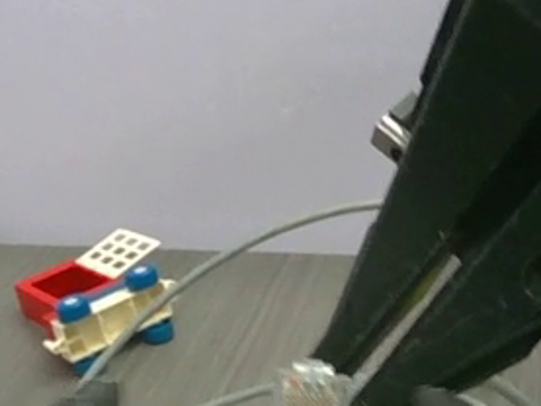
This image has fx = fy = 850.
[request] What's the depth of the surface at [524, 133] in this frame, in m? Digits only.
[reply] 0.157
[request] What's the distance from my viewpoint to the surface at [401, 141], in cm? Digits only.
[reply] 22.6
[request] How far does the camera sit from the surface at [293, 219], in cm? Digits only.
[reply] 79.7
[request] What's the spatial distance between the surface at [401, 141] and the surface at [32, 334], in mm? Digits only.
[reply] 575
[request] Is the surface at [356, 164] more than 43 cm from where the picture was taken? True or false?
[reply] True
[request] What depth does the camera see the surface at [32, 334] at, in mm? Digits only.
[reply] 730
